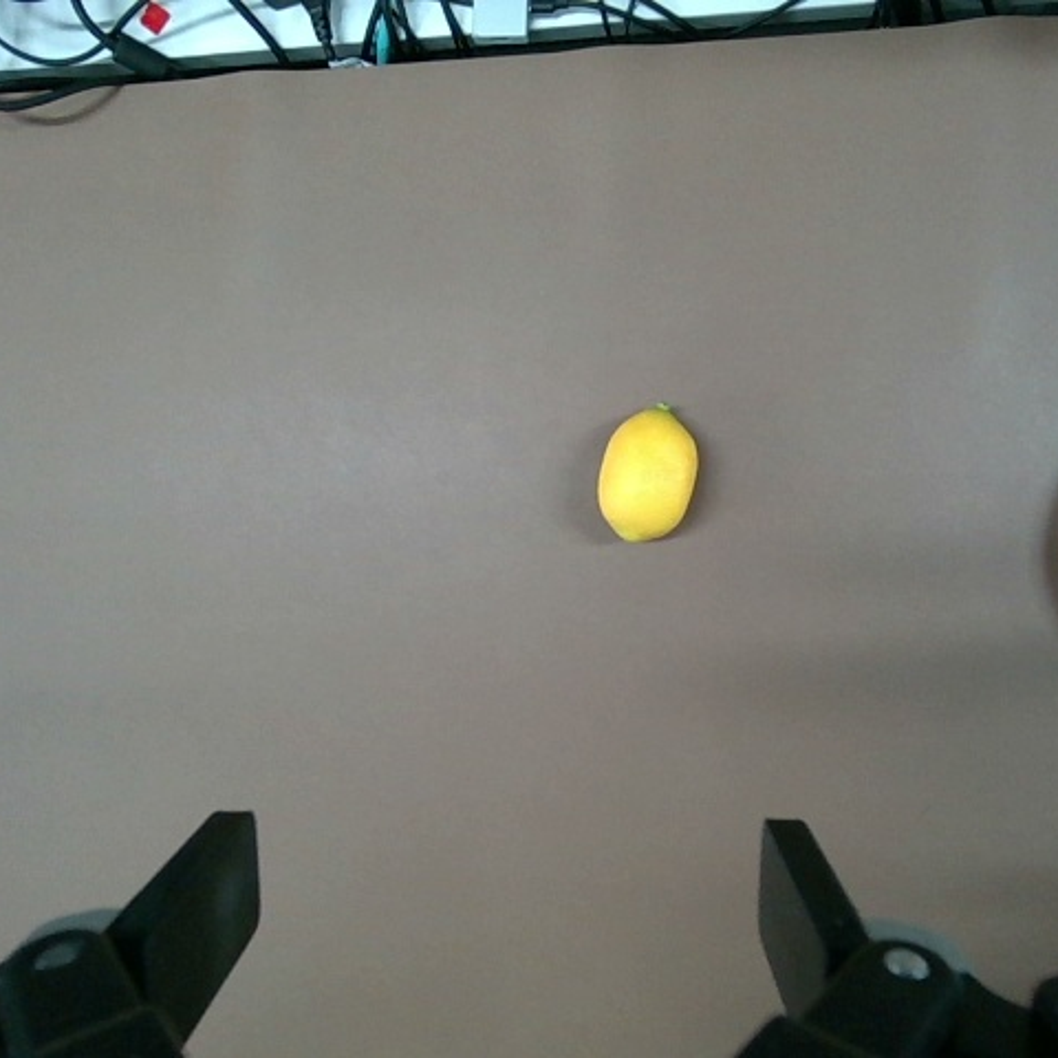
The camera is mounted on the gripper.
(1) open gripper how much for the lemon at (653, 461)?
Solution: The lemon at (653, 461): about 0.059 m.
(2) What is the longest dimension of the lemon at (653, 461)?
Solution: It comes to about 0.092 m.
